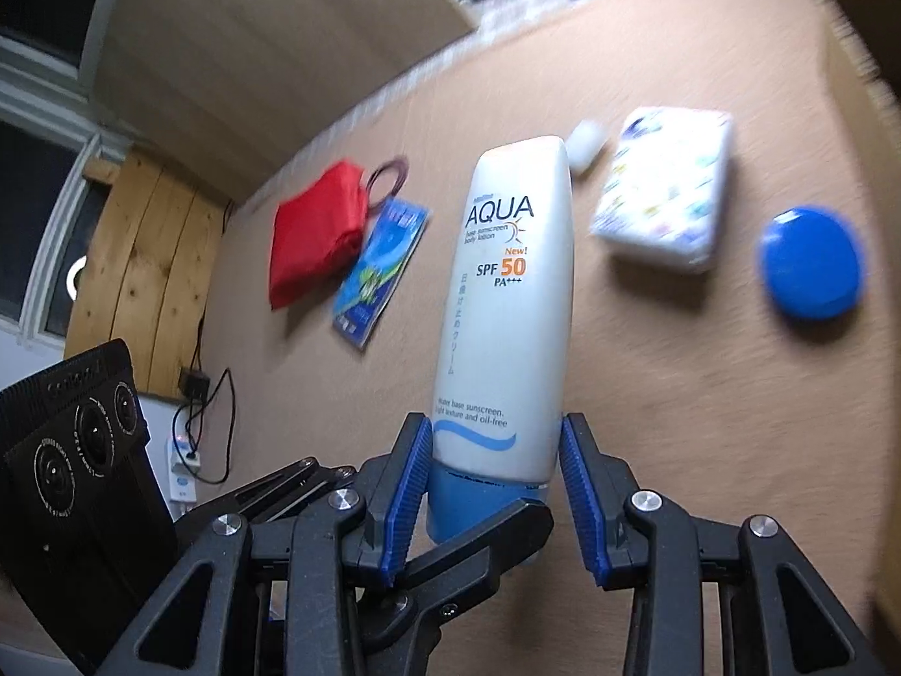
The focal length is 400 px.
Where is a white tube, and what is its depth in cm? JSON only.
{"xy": [496, 413], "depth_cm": 10.7}
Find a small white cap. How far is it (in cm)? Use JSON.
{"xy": [587, 138], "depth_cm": 20.4}
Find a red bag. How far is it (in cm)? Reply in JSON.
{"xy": [320, 228], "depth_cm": 30.6}
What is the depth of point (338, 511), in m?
0.071
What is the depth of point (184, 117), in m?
0.424
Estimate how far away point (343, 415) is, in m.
0.285
